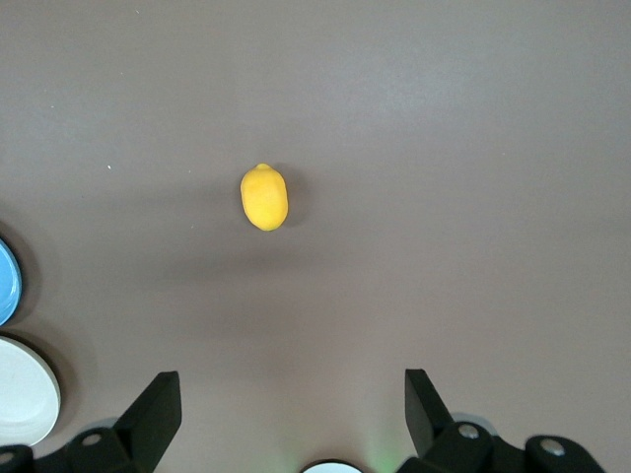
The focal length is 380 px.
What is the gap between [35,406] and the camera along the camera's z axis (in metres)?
0.645

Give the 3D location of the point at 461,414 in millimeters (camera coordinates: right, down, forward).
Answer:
(246, 301, 647)

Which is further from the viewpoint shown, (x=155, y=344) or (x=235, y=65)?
(x=155, y=344)

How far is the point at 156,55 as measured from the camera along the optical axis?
0.508 metres

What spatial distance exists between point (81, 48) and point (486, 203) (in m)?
0.598

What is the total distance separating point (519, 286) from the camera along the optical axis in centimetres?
57.9

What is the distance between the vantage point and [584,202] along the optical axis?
0.541m

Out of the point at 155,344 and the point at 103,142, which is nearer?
the point at 103,142

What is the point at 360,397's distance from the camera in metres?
0.641

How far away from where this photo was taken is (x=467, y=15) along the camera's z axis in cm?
48.3

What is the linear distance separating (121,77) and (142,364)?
449 mm

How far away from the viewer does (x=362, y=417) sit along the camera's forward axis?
0.653m

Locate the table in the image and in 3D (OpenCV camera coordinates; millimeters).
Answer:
(291, 379), at (-45, 237, 636)

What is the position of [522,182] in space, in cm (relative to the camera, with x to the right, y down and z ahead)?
(28.9, -7.8, 53.7)

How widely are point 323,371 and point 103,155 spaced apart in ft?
1.553

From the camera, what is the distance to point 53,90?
0.523 meters

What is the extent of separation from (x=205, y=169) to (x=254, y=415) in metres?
0.423

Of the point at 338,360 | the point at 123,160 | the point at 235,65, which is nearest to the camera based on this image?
the point at 235,65
